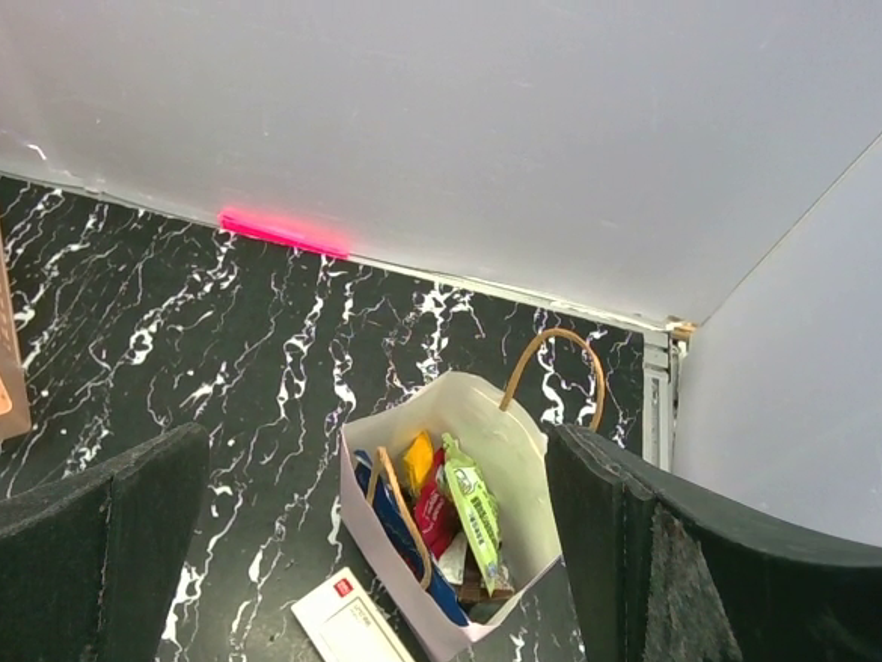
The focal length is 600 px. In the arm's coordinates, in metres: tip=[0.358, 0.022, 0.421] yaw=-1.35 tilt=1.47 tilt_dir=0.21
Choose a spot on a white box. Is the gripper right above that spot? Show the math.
White box: at (362, 646)
Going straight down, the gripper lands at: (345, 654)
Offset right in the picture ~ 0.013 m
Offset up in the picture ~ 0.006 m
Picture right, in the arm's axes = (cos(yaw), sin(yaw)) = (cos(-1.35), sin(-1.35)) = (0.219, -0.976)
Picture up, in the arm's axes = (-sin(yaw), cos(yaw)) = (0.976, 0.219)
Move = offset right * picture right + offset up * picture up = 0.013 * (0.219, -0.976) + 0.006 * (0.976, 0.219) = (0.009, -0.011) m
Goal = tip + move = (0.358, 0.022) + (0.009, -0.011) = (0.367, 0.011) m
Length of the move = sqrt(0.009**2 + (-0.011)**2) = 0.014 m
Lined up (within 0.02 m)? 0.014 < 0.02, so yes
